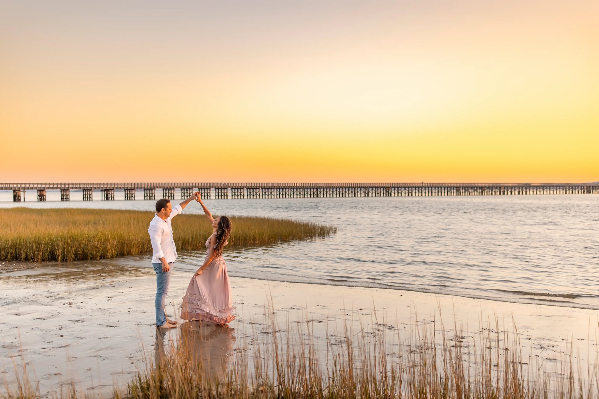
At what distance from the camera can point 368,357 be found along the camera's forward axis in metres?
5.39

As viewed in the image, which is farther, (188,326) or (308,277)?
(308,277)

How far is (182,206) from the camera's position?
6980mm

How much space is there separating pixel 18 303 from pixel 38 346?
318cm

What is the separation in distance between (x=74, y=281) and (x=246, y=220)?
1726cm

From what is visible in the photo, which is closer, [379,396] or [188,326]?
[379,396]

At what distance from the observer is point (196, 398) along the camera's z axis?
12.7 feet

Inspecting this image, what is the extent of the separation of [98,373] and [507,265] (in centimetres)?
1452

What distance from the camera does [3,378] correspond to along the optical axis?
181 inches

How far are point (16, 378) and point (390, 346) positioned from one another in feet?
14.0

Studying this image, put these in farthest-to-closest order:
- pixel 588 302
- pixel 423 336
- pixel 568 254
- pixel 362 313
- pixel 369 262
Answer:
pixel 568 254
pixel 369 262
pixel 588 302
pixel 362 313
pixel 423 336

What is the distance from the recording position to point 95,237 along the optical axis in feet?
52.4

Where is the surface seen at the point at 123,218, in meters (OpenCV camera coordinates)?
(-10.13, 1.09, 25.44)

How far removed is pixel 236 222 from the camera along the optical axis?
998 inches

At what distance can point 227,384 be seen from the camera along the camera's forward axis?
12.7ft

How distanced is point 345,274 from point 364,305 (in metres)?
4.35

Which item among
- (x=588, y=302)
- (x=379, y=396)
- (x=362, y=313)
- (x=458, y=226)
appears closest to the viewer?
(x=379, y=396)

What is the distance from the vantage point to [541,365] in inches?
210

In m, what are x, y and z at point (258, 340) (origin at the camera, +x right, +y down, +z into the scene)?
(-0.56, 1.91, 5.96)

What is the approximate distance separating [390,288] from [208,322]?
5.39 m

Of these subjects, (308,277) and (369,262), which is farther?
(369,262)

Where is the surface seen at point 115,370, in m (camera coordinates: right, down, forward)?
(-2.03, 1.89, 4.87)

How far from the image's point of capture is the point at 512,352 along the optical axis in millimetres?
5844
